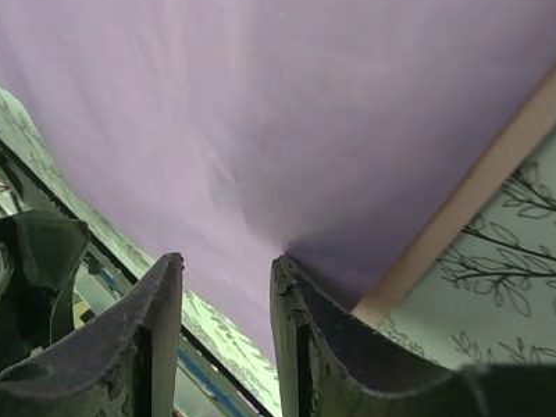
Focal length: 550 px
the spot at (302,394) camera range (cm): 9.3
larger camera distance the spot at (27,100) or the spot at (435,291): spot at (27,100)
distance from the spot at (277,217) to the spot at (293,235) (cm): 0.6
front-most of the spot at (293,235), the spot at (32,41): spot at (293,235)
